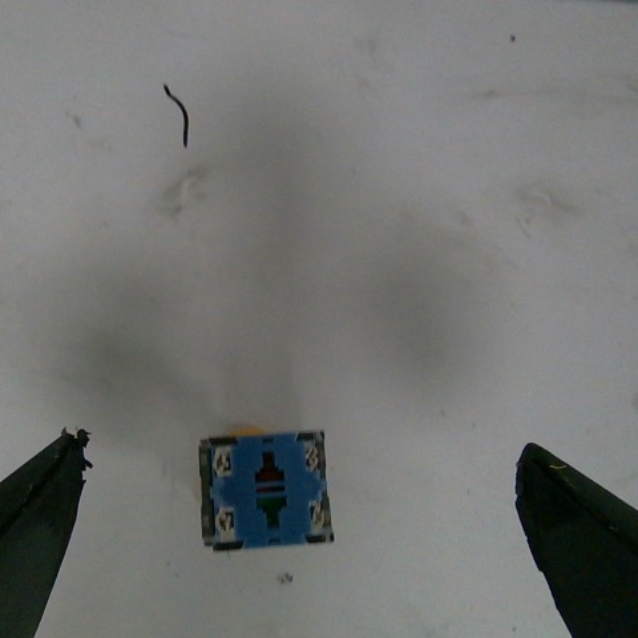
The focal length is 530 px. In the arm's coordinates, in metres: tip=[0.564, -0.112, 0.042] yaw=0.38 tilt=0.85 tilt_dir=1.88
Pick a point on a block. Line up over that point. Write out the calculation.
Block: at (265, 495)
Where the gripper would land: (263, 457)
Error right in the image ≈ 0.000 m
Error up in the image ≈ -0.010 m
Image right, in the arm's axes = (cos(yaw), sin(yaw)) = (cos(0.38), sin(0.38)) = (0.929, 0.371)
Image up, in the arm's axes = (-sin(yaw), cos(yaw)) = (-0.371, 0.929)
Move = error right × image right + error up × image up = 0.000 × (0.929, 0.371) + (-0.010) × (-0.371, 0.929) = (0.004, -0.009) m
New position = tip + move = (0.564, -0.112) + (0.004, -0.009) = (0.568, -0.121) m
Length of the move = √(0.004² + (-0.009)²) = 0.010 m
Already lined up (within 0.02 m)? 0.010 < 0.02, so yes
